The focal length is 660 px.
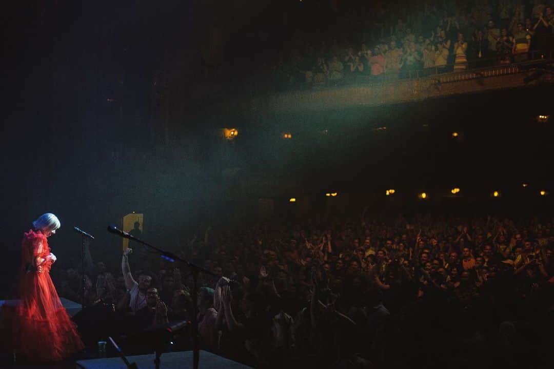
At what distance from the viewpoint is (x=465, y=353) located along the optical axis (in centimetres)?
577

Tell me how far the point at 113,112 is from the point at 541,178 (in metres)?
11.8

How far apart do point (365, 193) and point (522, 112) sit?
694 centimetres

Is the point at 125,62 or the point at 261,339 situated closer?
the point at 261,339

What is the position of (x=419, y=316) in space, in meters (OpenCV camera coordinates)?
(1.42, 1.31, 6.54)

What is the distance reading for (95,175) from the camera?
47.2ft

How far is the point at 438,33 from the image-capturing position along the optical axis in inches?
623

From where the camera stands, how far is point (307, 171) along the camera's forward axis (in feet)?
67.8

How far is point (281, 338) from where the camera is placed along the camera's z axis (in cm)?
663

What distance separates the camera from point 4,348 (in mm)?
6953

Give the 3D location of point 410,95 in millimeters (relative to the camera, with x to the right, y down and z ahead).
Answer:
(3251, -2167, 16094)

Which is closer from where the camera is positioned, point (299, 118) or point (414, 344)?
point (414, 344)

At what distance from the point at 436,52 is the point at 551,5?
2642 millimetres

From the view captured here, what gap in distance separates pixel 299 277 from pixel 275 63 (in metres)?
10.4

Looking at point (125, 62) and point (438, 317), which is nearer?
point (438, 317)

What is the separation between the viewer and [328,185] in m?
20.5

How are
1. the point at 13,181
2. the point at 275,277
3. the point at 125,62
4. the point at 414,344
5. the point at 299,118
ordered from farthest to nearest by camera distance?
1. the point at 299,118
2. the point at 125,62
3. the point at 13,181
4. the point at 275,277
5. the point at 414,344

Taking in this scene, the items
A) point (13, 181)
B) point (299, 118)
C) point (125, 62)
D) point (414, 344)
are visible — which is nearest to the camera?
point (414, 344)

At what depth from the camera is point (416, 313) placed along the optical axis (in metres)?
6.57

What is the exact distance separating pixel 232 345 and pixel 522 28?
10653 mm

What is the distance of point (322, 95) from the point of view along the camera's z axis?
685 inches

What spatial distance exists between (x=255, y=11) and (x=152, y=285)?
493 inches

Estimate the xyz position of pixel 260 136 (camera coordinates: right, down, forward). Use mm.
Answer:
(-517, -1494, 20422)
